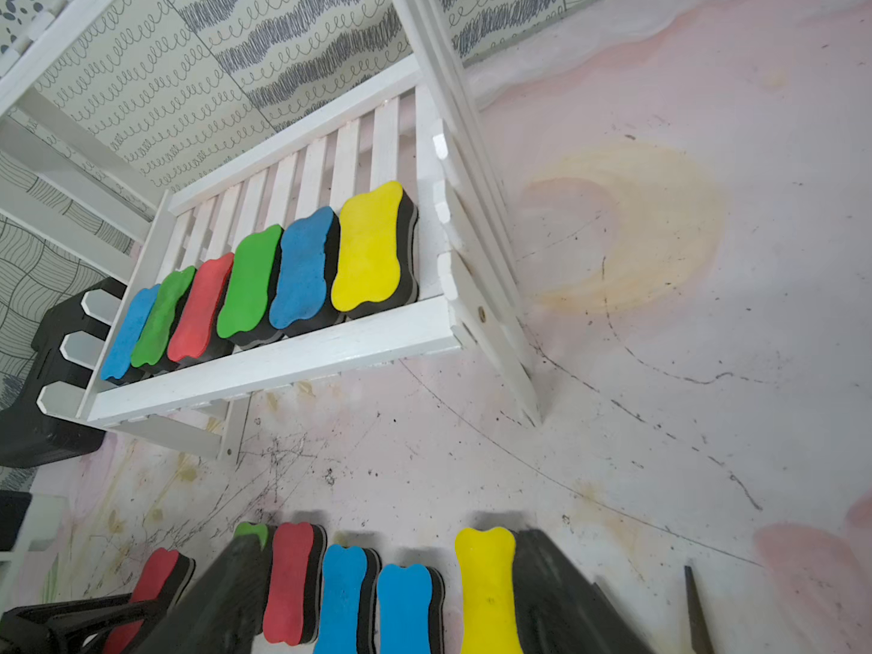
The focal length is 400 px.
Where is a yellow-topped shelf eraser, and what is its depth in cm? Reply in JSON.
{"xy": [374, 284], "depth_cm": 18.8}
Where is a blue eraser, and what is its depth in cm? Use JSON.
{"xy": [114, 372], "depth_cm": 28.0}
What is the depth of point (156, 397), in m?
0.254
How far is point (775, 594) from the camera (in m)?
0.187
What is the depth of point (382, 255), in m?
0.193
